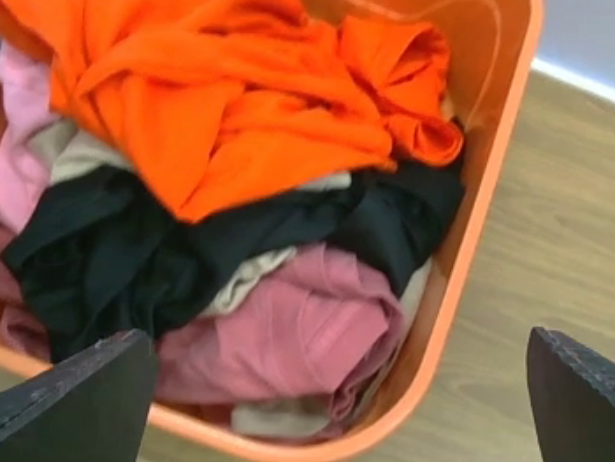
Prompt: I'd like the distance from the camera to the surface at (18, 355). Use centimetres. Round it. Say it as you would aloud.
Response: thirty-two centimetres

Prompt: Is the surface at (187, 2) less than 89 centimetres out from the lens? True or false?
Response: true

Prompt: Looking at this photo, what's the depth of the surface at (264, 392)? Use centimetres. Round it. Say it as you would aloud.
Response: thirty-eight centimetres

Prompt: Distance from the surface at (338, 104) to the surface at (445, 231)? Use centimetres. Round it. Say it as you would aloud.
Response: ten centimetres

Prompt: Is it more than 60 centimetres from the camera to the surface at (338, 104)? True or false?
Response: false

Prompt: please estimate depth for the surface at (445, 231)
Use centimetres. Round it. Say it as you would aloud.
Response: forty centimetres

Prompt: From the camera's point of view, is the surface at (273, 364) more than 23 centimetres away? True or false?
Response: true

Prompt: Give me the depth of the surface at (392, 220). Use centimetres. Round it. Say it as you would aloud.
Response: thirty-nine centimetres

